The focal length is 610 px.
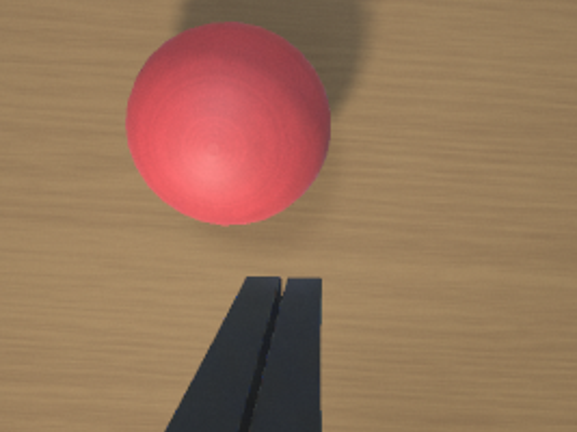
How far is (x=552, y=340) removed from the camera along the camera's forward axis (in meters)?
0.261

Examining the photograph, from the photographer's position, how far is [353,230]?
249 millimetres

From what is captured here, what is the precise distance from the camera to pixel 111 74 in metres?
0.233

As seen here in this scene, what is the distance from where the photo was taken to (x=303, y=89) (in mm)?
181

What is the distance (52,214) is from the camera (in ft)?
0.838
